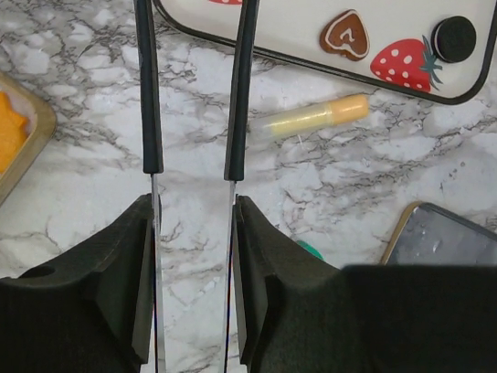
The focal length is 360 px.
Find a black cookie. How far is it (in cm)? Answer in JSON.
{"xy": [453, 39], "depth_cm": 36.0}
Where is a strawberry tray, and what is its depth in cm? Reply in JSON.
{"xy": [305, 0], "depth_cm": 33.8}
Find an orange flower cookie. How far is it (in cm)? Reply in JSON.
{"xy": [3, 135], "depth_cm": 27.7}
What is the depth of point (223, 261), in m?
0.348
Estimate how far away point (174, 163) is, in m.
0.330
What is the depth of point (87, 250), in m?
0.088
